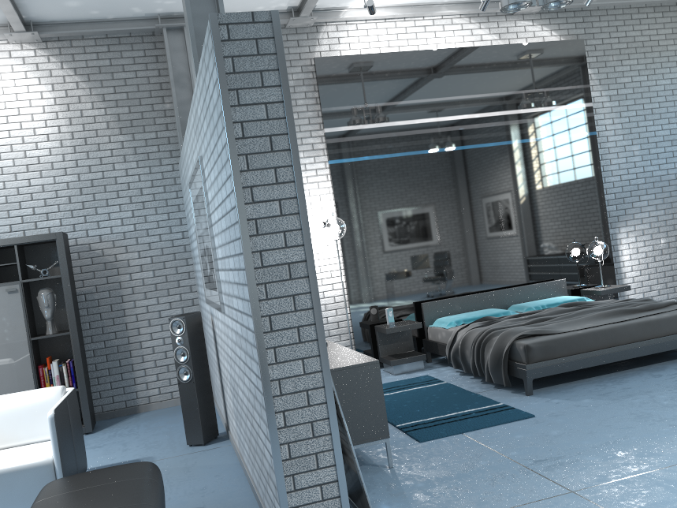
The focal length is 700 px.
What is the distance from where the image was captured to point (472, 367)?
20.9 ft

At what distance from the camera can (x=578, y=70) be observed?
8498 millimetres

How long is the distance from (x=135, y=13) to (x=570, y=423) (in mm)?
5541

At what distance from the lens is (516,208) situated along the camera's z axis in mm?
8242

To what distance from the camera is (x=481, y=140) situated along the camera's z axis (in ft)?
26.7

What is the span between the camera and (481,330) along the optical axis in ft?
21.1

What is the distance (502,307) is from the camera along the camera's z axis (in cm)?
800

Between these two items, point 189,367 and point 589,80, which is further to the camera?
point 589,80

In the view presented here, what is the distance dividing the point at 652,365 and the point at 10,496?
5105 mm

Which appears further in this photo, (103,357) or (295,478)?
(103,357)

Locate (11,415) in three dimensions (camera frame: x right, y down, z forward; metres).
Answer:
(-2.27, 1.12, 4.85)

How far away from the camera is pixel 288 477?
3101 millimetres

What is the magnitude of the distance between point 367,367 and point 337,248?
3.08m

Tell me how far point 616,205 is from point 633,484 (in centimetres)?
586

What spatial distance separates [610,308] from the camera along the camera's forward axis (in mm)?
6580

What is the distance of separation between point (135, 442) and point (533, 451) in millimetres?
3437

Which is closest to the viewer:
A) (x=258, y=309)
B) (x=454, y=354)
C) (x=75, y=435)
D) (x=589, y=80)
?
(x=258, y=309)

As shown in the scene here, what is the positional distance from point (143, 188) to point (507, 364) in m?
4.09

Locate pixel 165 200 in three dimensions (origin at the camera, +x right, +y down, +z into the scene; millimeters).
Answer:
(-1825, -560, 7378)

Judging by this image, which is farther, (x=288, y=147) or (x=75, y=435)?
(x=75, y=435)

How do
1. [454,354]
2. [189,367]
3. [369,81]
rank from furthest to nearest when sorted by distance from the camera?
[369,81], [454,354], [189,367]

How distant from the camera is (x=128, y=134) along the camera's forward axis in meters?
7.30

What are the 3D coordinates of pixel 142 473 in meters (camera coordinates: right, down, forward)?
(-1.07, 1.20, 3.82)
